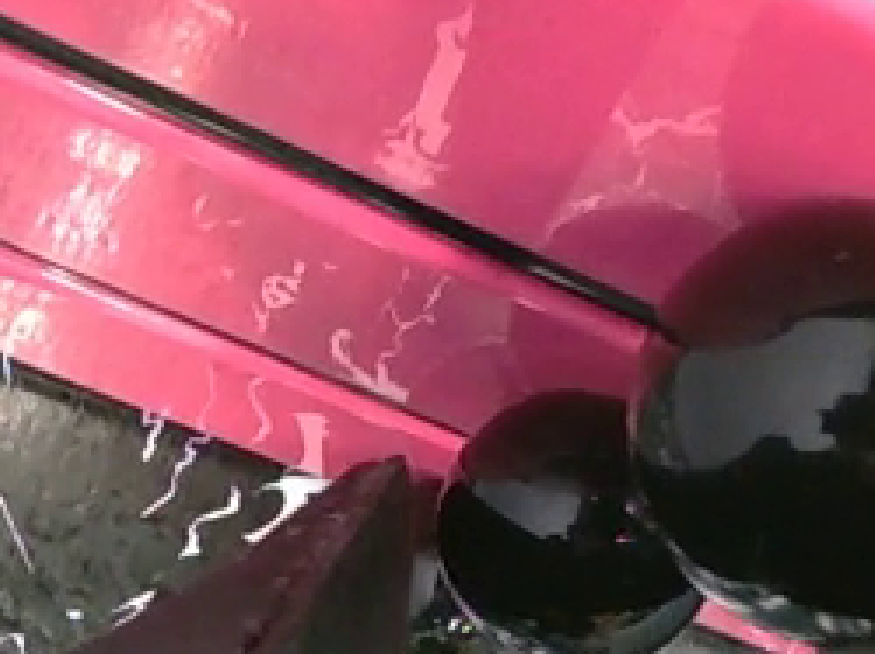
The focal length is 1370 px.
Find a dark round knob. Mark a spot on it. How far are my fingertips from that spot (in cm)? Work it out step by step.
Where the fingertips would meet: pixel (617, 515), depth ~ 14.9 cm
Dark round knob: pixel (852, 421), depth ~ 8.3 cm
Ahead = object depth - fingertip depth = 8.3 - 14.9 = -6.6 cm
Right of the fingertips ~ 1.5 cm
Down from the fingertips ~ -1.4 cm
Total distance = sqrt(ahead**2 + right**2 + down**2) = sqrt((-6.6)**2 + 1.5**2 + (-1.4)**2) = 6.9 cm
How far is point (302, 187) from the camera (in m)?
0.116
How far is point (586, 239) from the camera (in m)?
0.108
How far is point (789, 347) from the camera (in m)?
0.085
